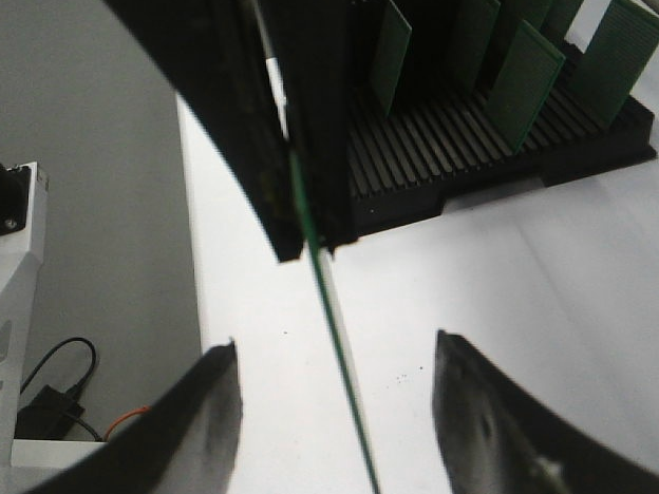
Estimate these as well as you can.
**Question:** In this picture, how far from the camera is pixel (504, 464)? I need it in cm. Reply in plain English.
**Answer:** Seen from the camera, pixel (504, 464) lies at a depth of 7.6 cm.

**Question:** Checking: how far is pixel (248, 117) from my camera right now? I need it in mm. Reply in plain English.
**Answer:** Measured from the camera, pixel (248, 117) is 89 mm away.

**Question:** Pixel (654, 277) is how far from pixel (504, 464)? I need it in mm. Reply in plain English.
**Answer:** The 3D distance between pixel (504, 464) and pixel (654, 277) comes to 340 mm.

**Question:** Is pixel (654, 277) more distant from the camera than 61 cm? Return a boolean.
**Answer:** False

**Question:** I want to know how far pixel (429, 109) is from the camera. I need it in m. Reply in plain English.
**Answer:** The range from the camera to pixel (429, 109) is 0.437 m.

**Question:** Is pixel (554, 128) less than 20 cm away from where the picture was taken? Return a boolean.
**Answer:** False

